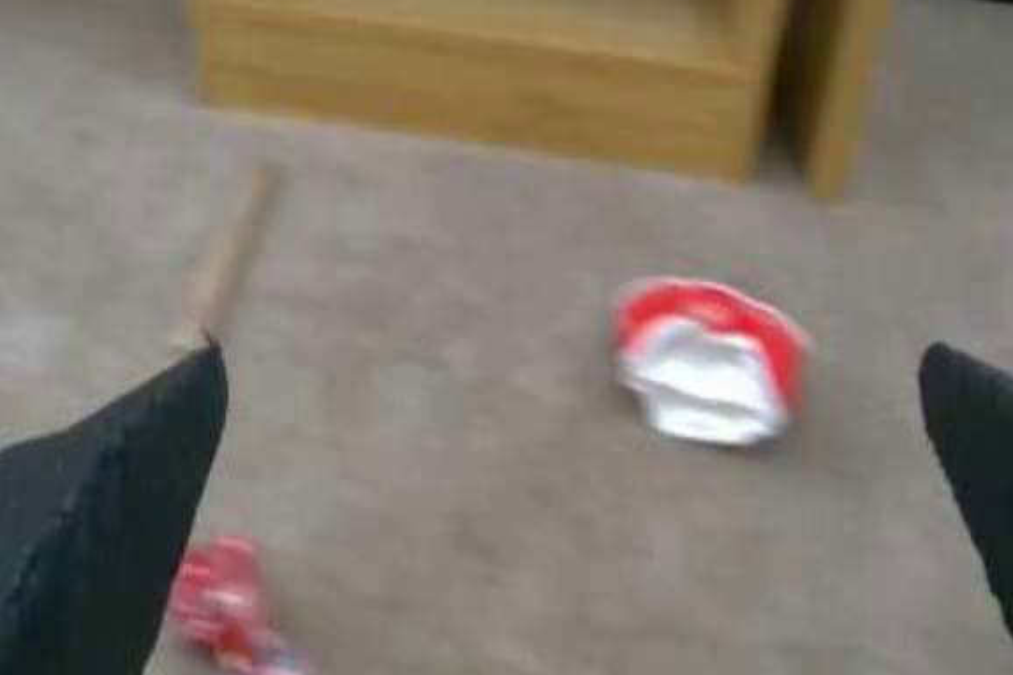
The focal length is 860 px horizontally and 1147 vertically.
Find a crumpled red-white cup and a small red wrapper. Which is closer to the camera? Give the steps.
Crumpled red-white cup: pixel (710, 365), depth ≈ 63.3 cm
Small red wrapper: pixel (235, 637), depth ≈ 48.2 cm
Depths: 48.2 < 63.3
Closer to the camera: small red wrapper
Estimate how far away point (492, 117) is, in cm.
90.5
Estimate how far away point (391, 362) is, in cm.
66.8
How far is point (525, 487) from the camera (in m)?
0.59
